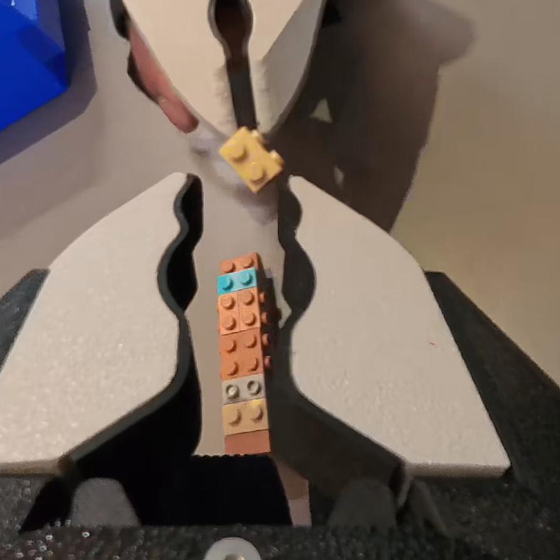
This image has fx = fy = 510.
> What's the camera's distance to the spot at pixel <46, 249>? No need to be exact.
Looks like 10 inches.
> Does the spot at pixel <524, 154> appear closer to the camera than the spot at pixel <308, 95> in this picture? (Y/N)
Y
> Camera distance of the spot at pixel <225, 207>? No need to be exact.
9 inches, roughly.
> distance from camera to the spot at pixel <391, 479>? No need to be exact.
Roughly 3 inches.
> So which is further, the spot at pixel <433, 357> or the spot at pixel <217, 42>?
I think the spot at pixel <217, 42>.
